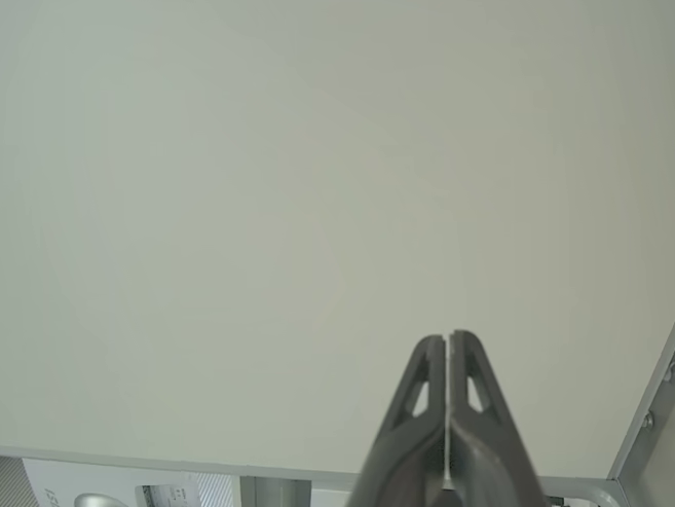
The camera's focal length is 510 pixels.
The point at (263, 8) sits 0.608 m from the camera.
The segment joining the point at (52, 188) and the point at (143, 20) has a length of 0.244 m.
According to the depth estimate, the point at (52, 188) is 0.720 m from the camera.
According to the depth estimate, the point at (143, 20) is 0.630 m from the camera.
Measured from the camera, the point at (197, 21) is 0.623 m away.
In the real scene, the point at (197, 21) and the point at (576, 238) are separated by 0.533 m, point to point.
